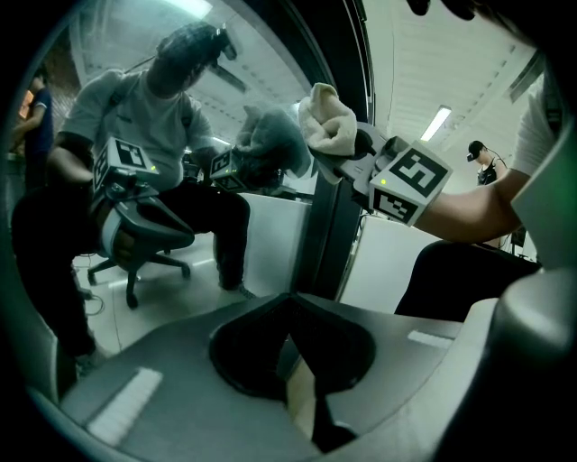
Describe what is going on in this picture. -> A person is seated in front of a large reflective pane, using hand-held grippers with patterned cubes attached, and a bundled cloth is held up near the pane. The person's reflection fills much of the left side. Other people can be seen further back in a room with ceiling lights.
Depth-wise, which is further back, the point at (362, 154) or the point at (416, 206)? -> The point at (362, 154).
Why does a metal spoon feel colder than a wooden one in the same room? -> Metal conducts heat away from your hand faster than wood does.
Next, the distance between the point at (402, 201) and the cloth at pixel (327, 122). -> About 0.116 meters.
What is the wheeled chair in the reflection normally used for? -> It is used for sitting on, and its wheels let it roll around the floor.
the point at (353, 129) further from lens than the point at (361, 155)
True or false? -> False.
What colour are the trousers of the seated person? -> Black
How far away does the cloth at pixel (327, 122) sit from the point where this was shot? -> About 0.125 meters.
